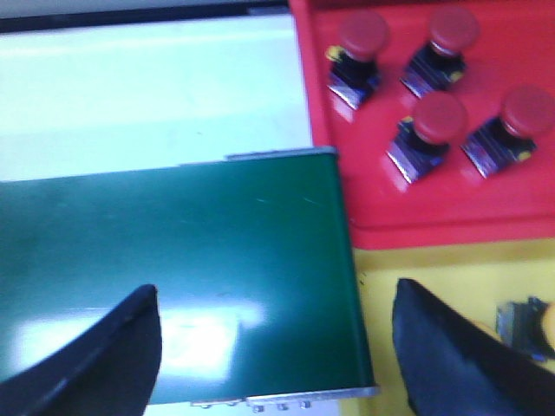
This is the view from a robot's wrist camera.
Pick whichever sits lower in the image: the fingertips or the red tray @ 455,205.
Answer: The fingertips
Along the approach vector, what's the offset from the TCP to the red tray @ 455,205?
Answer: 23.6 cm
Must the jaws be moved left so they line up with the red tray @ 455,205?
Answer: No
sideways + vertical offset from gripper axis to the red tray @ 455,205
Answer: Right: 14.6 cm, down: 6.1 cm
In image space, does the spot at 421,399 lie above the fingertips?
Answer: No
